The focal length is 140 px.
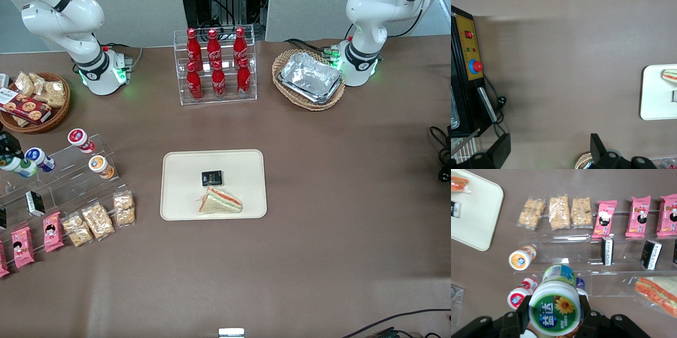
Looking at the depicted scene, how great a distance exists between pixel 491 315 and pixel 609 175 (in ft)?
2.518

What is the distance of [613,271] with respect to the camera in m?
0.512

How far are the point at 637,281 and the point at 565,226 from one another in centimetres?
27.0

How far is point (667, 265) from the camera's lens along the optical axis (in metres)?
0.471

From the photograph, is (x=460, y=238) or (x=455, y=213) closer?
(x=455, y=213)

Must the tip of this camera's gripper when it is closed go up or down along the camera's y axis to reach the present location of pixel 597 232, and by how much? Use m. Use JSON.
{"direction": "up", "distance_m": 0.121}

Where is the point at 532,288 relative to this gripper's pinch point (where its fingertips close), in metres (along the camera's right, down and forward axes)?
(-0.080, 0.041, 0.213)

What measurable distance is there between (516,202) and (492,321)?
1.560ft

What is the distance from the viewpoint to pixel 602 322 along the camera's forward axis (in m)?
0.100

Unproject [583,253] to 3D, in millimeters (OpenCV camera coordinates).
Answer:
(68, 0, 513)

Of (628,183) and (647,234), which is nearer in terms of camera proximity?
(628,183)

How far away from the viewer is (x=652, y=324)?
1.876ft

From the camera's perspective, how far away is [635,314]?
56.7 cm

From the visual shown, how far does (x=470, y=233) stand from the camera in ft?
1.772

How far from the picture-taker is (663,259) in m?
0.482

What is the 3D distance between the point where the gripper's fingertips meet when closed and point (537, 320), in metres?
0.031

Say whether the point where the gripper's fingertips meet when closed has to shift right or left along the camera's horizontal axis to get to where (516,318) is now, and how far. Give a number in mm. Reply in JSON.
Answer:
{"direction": "left", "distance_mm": 27}

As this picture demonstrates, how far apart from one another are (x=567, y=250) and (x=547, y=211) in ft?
0.522

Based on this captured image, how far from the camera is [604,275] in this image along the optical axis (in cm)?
44.3

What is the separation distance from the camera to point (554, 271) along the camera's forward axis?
19.0 cm

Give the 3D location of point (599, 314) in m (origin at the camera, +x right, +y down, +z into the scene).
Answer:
(0.026, 0.047, 0.104)

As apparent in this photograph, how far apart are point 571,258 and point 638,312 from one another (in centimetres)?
36.9

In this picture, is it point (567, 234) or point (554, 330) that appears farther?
point (567, 234)

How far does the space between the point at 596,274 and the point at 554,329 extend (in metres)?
0.347

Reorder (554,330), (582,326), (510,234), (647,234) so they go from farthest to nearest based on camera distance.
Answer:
1. (510,234)
2. (647,234)
3. (554,330)
4. (582,326)

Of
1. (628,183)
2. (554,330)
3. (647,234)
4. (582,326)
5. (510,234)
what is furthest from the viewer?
(510,234)

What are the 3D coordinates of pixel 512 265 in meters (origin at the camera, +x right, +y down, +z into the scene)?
(-0.145, 0.033, 0.375)
